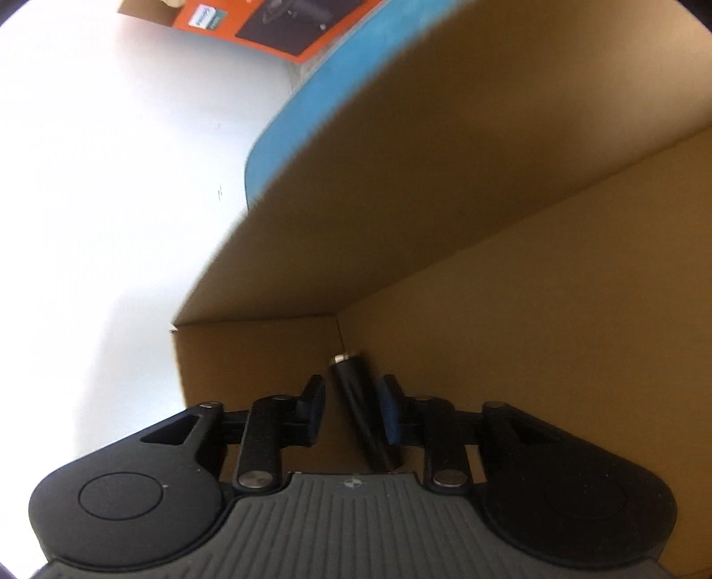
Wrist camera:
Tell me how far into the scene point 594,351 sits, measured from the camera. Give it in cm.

Around 11.4 centimeters.

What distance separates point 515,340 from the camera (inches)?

Around 5.5 inches.

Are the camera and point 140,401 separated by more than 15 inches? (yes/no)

Yes.

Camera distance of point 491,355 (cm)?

Around 15.0 centimeters.

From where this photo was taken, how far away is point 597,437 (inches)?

Around 4.3 inches.

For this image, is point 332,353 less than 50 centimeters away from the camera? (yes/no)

Yes.

